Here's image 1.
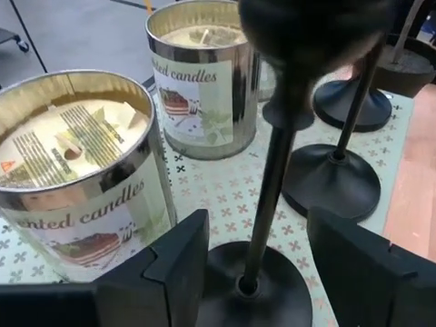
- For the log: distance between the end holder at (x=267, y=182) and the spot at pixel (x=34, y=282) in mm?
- 158 millimetres
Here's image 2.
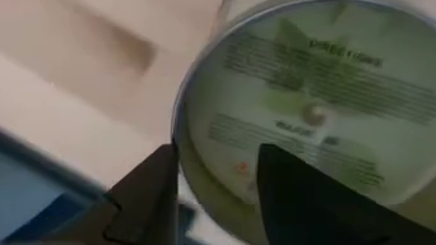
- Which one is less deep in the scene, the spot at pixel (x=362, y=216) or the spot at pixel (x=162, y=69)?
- the spot at pixel (x=362, y=216)
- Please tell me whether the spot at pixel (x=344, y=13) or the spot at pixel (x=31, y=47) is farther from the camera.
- the spot at pixel (x=31, y=47)
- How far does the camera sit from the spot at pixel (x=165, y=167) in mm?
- 89 millimetres
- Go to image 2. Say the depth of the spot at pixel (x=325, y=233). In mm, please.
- 71 millimetres
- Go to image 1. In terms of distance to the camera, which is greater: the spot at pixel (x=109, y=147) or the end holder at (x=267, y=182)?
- the spot at pixel (x=109, y=147)
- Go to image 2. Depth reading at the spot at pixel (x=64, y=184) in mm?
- 238 millimetres
